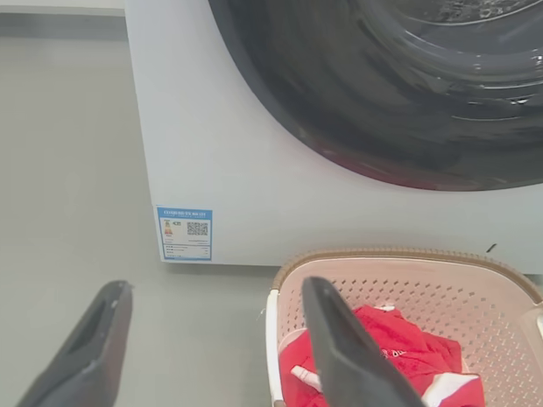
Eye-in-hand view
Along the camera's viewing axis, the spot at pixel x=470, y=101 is 15.6 inches out.
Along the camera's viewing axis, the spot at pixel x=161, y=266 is 25.1 inches out.
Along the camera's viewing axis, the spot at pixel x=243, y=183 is 19.3 inches out.
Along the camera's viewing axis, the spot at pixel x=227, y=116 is 16.6 inches out.
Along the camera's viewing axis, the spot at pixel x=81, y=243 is 25.6 inches out.
